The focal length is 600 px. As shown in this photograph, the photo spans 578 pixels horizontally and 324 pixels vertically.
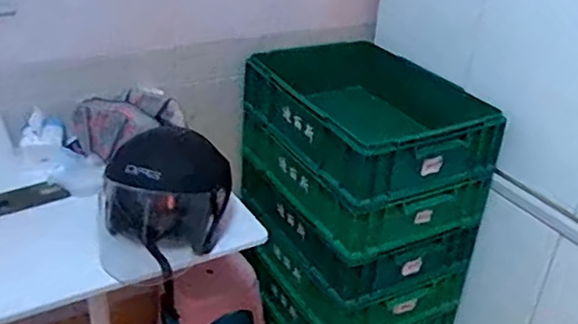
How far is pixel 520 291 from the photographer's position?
1512 mm

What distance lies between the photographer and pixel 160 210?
1.081m

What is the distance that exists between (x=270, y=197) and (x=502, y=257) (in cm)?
63.8

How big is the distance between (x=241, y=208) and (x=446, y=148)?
48.2 centimetres

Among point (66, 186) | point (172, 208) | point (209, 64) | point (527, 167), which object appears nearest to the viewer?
point (172, 208)

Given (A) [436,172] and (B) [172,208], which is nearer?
(B) [172,208]

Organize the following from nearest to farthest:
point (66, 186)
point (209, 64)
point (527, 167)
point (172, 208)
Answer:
1. point (172, 208)
2. point (66, 186)
3. point (527, 167)
4. point (209, 64)

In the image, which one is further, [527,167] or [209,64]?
[209,64]

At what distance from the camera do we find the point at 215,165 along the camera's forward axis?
1.071 meters

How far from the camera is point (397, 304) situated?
1533mm

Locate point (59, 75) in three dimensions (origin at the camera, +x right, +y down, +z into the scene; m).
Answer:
(-0.537, -0.203, 1.399)

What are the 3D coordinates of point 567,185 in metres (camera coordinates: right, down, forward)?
(0.628, 0.054, 1.350)

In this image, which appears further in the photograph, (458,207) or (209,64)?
(209,64)

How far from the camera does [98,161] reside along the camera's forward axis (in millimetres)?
1284

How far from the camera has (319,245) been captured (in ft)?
4.931

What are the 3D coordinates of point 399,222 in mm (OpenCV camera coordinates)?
(257, 142, 1388)

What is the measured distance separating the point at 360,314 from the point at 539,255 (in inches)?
17.99

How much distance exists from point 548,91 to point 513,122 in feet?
0.408

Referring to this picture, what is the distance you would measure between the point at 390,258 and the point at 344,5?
746 mm

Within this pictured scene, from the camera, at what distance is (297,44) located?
1.711 meters

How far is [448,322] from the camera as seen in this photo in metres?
1.683

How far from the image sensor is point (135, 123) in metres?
1.247

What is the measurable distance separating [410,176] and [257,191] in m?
0.585
